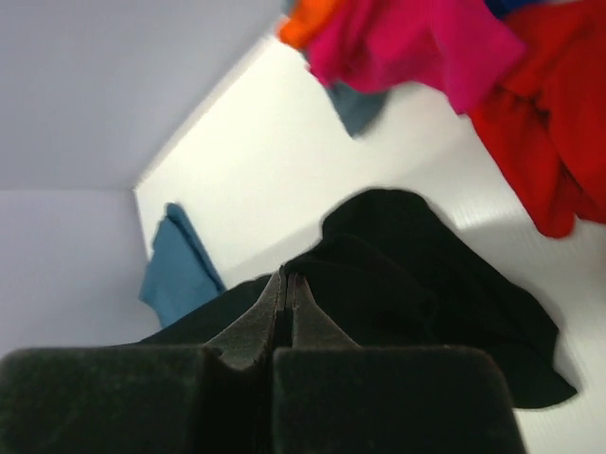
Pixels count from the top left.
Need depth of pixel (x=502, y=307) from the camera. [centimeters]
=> 32.8 cm.
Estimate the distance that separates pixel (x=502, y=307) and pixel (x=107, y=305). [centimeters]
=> 86.6 cm.
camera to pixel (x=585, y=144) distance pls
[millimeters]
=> 242 mm.
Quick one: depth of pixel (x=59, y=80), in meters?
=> 0.542 m.
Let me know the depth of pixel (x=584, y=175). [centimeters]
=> 24.5 cm.
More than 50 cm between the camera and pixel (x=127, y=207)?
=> Yes.
